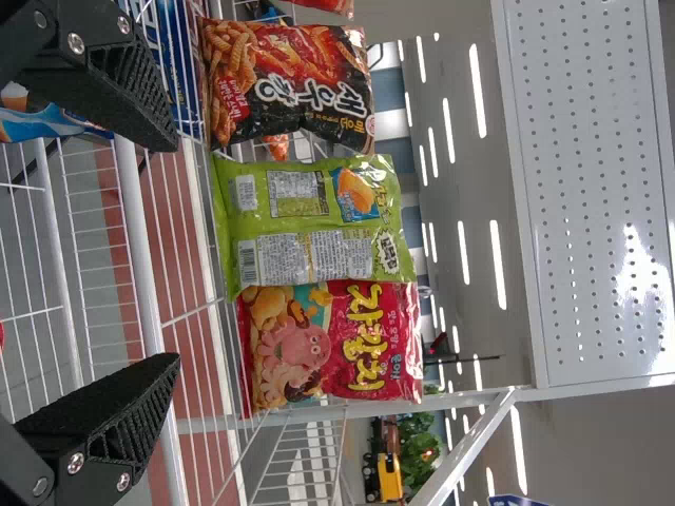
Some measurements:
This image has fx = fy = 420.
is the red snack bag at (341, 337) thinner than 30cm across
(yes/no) Yes
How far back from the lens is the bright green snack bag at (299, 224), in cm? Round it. 45cm
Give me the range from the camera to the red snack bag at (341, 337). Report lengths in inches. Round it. 19in
